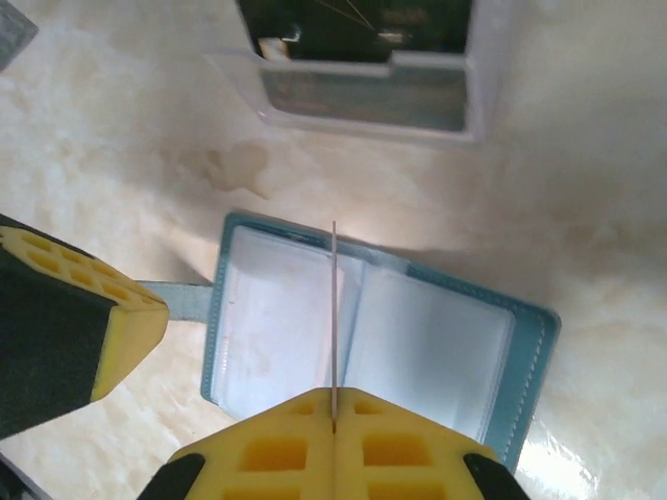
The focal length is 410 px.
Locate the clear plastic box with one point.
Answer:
(474, 63)

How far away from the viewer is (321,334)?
18.1 centimetres

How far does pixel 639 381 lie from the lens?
0.449 ft

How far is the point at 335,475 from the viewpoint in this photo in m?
0.058

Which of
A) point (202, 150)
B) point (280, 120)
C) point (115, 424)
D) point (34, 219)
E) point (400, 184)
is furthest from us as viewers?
point (34, 219)

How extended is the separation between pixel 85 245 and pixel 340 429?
260mm

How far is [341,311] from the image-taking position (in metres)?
0.175

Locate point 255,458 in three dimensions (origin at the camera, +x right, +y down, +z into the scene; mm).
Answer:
(-13, 35, 70)

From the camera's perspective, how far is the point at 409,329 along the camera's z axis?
154mm

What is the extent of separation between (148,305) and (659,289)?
17.6 cm

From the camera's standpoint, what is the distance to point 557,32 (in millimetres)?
140

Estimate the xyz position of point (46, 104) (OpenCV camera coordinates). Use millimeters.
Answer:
(-196, -102, 276)

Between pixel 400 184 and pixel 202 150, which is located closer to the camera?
pixel 400 184

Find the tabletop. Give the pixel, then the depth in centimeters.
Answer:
[584, 208], 14.0 centimeters

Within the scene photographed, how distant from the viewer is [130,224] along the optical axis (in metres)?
0.247

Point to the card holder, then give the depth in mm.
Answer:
(417, 345), 152 mm

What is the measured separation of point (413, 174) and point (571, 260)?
66 mm

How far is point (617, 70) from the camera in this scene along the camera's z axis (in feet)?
0.436

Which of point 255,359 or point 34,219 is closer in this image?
point 255,359

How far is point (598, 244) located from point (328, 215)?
105mm
